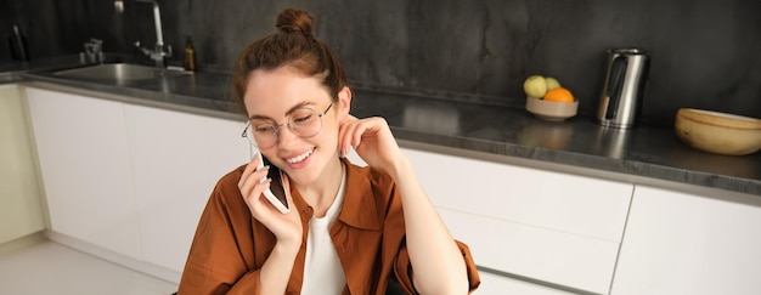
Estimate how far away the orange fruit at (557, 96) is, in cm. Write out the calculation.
Opposite edges: (543, 97), (575, 99)
Physical size ≈ 10.6 cm
Size in the image = √((575 - 543)² + (99 - 97)²) = 32 px
Focal length ≈ 520 px
Depth = focal length × physical size / size in the image = 520 × 10.6 / 32 = 172.2 cm
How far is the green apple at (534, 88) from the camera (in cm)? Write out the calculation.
Opposite edges: (523, 87), (547, 87)
Physical size ≈ 8.5 cm
Size in the image = 547 - 523 = 24 px
Depth = focal length × physical size / size in the image = 520 × 8.5 / 24 = 184.2 cm
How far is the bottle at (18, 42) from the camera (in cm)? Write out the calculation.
Opposite edges: (13, 24), (21, 61)
Physical size ≈ 19.0 cm
Size in the image = √((21 - 13)² + (61 - 24)²) = 38 px
Depth = focal length × physical size / size in the image = 520 × 19.0 / 38 = 260.0 cm
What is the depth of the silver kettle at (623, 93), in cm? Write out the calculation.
Opposite edges: (631, 48), (615, 128)
Physical size ≈ 26.5 cm
Size in the image = √((631 - 615)² + (128 - 48)²) = 82 px
Depth = focal length × physical size / size in the image = 520 × 26.5 / 82 = 168.0 cm
